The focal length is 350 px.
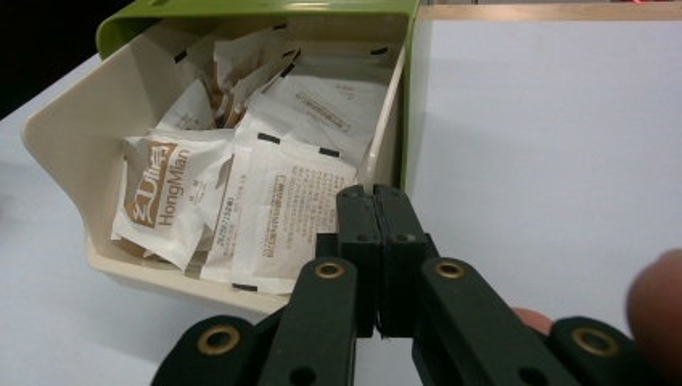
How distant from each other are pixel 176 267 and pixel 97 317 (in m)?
0.095

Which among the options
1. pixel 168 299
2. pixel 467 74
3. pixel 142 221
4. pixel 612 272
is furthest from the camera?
pixel 467 74

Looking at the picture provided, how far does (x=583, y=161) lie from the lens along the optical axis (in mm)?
237

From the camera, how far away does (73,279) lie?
229 millimetres

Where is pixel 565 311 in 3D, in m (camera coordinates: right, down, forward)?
(0.114, 0.059, 0.175)

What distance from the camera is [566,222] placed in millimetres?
208

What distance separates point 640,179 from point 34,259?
41.2 centimetres

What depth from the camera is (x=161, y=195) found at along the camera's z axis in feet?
0.523

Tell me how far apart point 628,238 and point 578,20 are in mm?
305

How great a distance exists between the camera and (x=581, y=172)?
0.231 metres

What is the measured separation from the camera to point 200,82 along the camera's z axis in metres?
0.196

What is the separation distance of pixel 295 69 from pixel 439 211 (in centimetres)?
12.4

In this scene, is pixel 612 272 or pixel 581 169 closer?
pixel 612 272

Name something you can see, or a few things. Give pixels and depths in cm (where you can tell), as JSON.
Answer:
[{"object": "cream drawer", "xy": [65, 145], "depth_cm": 13.9}, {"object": "thin side wall", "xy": [385, 121]}, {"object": "white packets", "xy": [282, 217], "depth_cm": 14.0}]

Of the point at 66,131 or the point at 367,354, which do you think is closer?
the point at 66,131

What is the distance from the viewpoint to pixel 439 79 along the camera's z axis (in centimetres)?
32.3

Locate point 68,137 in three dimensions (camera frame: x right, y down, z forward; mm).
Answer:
(-111, -23, 141)

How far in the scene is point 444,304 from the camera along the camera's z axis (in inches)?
2.45
